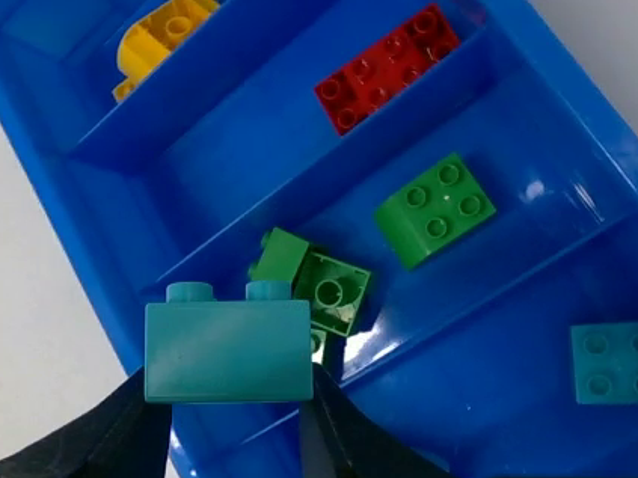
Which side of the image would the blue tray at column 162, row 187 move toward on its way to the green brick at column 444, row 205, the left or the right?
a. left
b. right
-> b. right
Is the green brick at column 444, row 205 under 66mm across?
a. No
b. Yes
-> b. Yes
